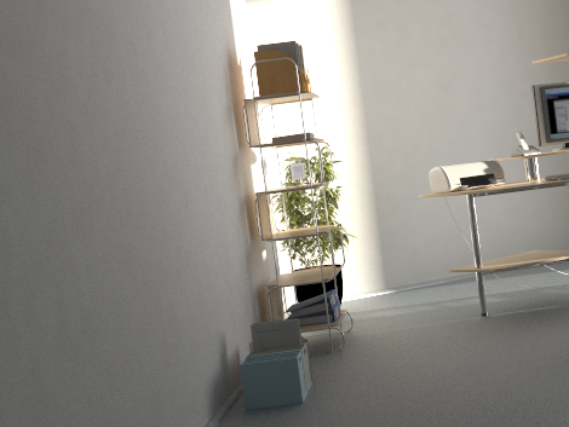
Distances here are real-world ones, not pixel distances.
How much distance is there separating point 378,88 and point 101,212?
15.6 feet

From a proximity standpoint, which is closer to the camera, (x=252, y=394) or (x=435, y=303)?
(x=252, y=394)

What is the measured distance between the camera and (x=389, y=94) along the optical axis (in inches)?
308

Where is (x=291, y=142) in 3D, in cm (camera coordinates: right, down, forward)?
(4, -37, 560)

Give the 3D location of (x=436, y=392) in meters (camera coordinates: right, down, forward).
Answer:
(0.62, 0.73, 4.38)

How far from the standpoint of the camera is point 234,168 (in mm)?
5571

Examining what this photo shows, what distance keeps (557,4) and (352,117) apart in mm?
2013

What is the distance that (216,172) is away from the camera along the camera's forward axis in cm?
510

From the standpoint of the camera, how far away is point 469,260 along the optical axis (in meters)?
8.04

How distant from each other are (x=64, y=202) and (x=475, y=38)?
5619 mm

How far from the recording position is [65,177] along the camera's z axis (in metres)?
3.03

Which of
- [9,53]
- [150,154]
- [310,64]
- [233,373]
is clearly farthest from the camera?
[310,64]

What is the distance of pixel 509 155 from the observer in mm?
8158

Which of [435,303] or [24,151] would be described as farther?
[435,303]

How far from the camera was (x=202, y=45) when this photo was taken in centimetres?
514

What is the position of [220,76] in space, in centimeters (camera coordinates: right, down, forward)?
(-32, -70, 551)

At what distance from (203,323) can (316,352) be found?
4.49 feet

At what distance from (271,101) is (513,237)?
9.74 ft

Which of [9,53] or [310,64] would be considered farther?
[310,64]

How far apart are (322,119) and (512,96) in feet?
5.23

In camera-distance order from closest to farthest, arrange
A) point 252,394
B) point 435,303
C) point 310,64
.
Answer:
point 252,394 < point 435,303 < point 310,64

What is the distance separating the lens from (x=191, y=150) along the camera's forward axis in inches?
183

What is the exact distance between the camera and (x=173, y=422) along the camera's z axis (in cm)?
383
